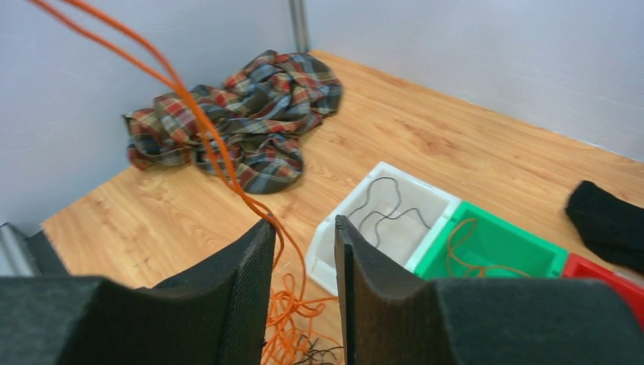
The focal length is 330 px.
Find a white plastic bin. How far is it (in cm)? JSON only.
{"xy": [408, 237], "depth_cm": 46.2}
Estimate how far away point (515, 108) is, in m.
0.600
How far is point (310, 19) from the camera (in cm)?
81.2
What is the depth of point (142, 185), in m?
0.587
